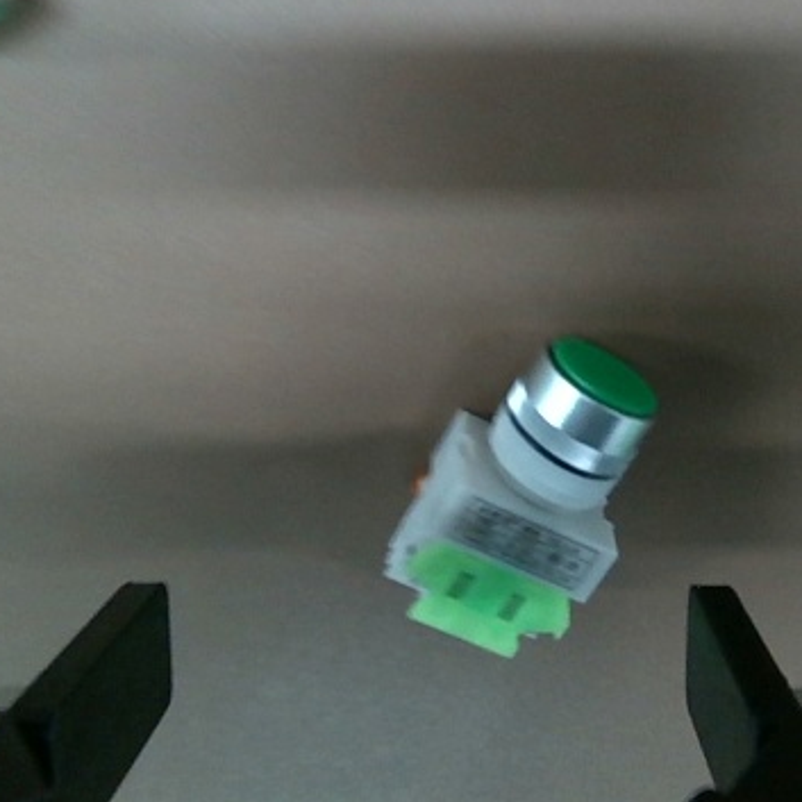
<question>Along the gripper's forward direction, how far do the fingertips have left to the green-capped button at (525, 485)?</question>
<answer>0.7 inches.</answer>
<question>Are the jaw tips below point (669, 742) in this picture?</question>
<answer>No.</answer>
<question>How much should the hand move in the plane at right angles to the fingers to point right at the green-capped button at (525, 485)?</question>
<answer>Right by 0.7 inches, up by 0.7 inches.</answer>
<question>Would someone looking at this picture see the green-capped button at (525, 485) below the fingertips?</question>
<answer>No.</answer>
